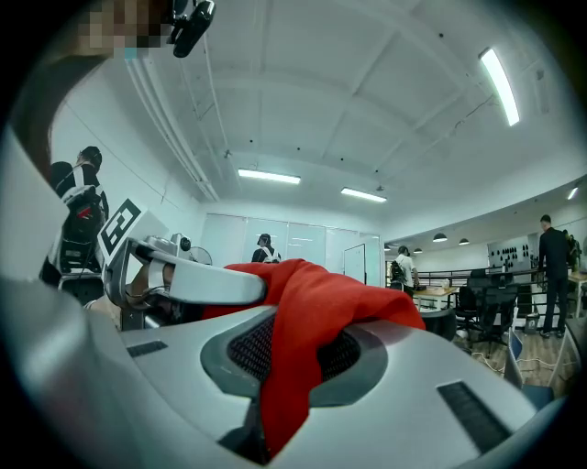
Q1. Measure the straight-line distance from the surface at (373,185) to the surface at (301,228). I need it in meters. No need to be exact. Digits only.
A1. 2.6

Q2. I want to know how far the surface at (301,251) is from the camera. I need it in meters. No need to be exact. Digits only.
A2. 3.9

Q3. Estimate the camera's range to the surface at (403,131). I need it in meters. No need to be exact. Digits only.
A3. 2.0

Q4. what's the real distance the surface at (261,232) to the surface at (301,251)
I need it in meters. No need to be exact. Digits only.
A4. 1.2

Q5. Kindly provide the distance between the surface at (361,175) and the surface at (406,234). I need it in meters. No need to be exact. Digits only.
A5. 2.3

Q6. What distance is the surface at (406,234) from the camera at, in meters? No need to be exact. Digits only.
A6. 3.6

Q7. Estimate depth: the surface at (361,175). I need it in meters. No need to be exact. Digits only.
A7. 3.4

